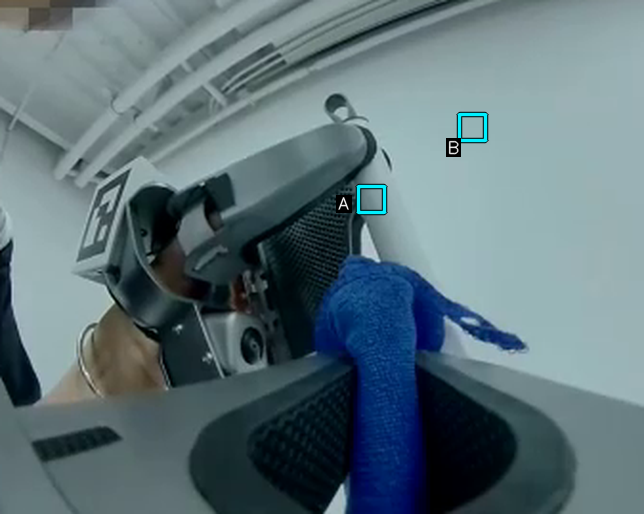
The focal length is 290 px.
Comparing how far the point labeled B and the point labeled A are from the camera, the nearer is the point labeled A.
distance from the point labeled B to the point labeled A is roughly 41.6 inches
